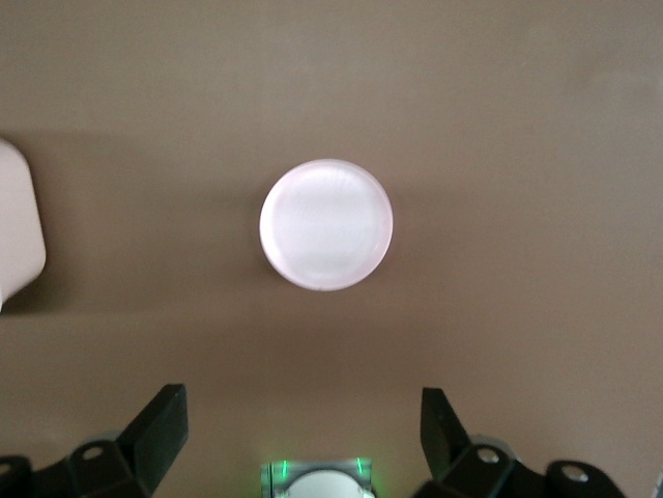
What is the distance that the fingertips are from the pink plate at (325, 223) (inches)? No need to be exact. Leave out the unit.
17

